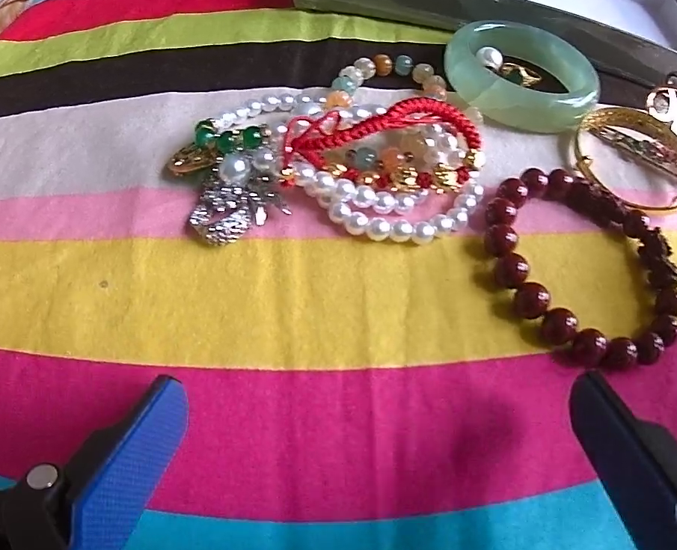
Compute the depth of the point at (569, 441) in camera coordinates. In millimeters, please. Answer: 117 millimeters
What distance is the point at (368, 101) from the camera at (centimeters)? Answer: 19.3 centimeters
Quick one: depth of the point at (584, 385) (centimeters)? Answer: 9.8 centimeters
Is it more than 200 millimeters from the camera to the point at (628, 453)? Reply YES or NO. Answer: NO
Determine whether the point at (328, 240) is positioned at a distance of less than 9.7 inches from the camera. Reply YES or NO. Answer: YES
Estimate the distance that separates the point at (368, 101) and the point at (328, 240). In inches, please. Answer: 3.1 inches
